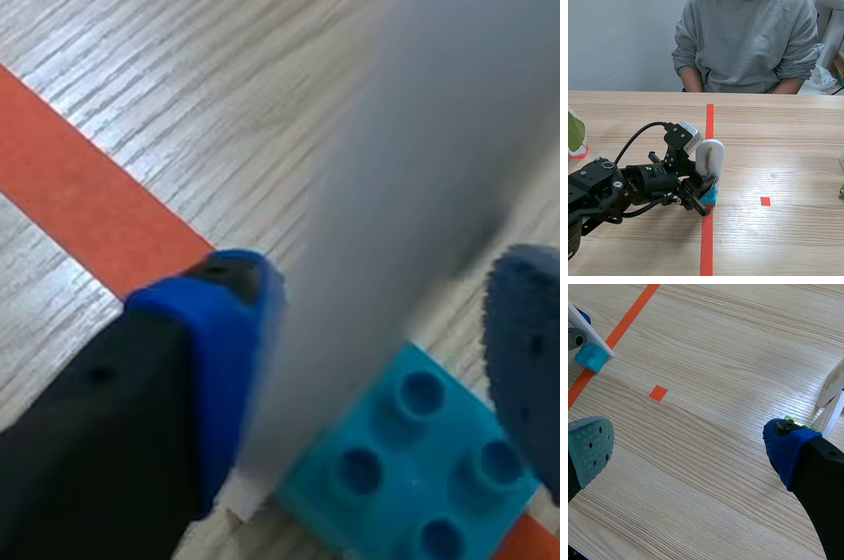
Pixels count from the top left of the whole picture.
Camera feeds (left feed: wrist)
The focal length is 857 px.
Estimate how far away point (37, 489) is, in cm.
7.9
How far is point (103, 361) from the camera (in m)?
0.103
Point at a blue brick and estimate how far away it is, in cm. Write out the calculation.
Location: (404, 474)
Edges: (343, 417), (493, 552)
Size in the image = √((493 − 343)² + (552 − 417)²) = 202 px
Physical size ≈ 3.1 cm
Distance from the camera = focal length × physical size ÷ size in the image = 857 × 3.1 ÷ 202 = 13.2 cm
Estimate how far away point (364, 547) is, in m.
0.131
